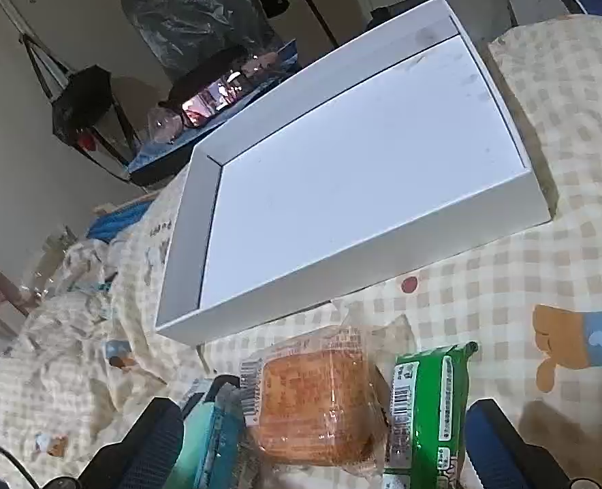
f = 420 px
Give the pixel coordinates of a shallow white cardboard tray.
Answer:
(364, 176)
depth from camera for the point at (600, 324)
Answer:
4.8 in
